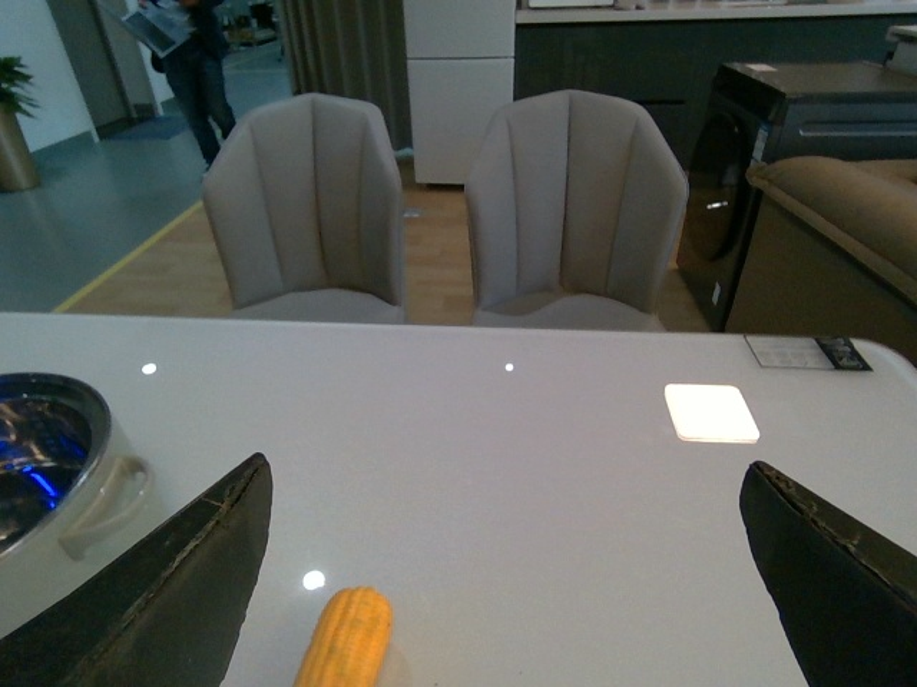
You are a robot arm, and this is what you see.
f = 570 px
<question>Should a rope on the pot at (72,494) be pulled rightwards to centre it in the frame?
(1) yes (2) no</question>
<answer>(1)</answer>
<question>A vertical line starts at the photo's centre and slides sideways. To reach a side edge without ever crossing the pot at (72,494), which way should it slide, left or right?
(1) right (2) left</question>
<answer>(1)</answer>
